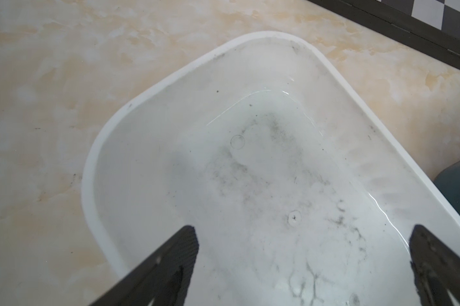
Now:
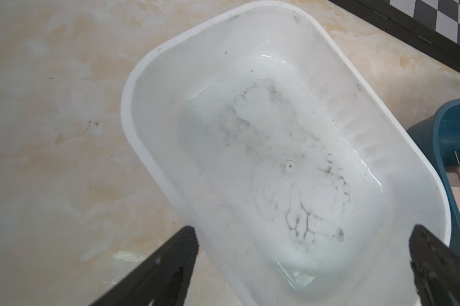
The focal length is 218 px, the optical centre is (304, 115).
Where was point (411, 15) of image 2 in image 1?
[439, 26]
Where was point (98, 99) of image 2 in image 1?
[84, 149]
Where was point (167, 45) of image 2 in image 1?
[139, 98]
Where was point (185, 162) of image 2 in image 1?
[174, 217]
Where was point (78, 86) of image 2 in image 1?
[65, 136]
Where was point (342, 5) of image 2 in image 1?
[355, 20]
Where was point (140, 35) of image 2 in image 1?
[131, 74]
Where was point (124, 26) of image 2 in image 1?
[114, 65]
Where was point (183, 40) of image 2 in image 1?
[158, 90]
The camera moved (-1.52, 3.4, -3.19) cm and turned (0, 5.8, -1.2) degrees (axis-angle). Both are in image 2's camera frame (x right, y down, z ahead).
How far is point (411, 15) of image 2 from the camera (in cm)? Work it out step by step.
In image 1: (439, 26)
Lens distortion: small, but non-square pixels can throw off triangulation
Estimated depth ≈ 27.6 cm
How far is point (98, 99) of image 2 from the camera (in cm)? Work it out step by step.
In image 1: (84, 149)
Lens distortion: small
Without the rotation = (84, 149) rotated by (0, -5.8, 1.2) degrees = (33, 148)
Shift in x = 33 - 98 = -65 px
Pixels from centre = 33 - 304 = -271 px
Depth = (focal length * move right - pixels from centre * move ahead) / shift = (218 * (-1.52) - (-271) * (-3.19)) / (-65) = (-331.36 - 864.49) / (-65) = -1195.85 / (-65) = 18.4 cm
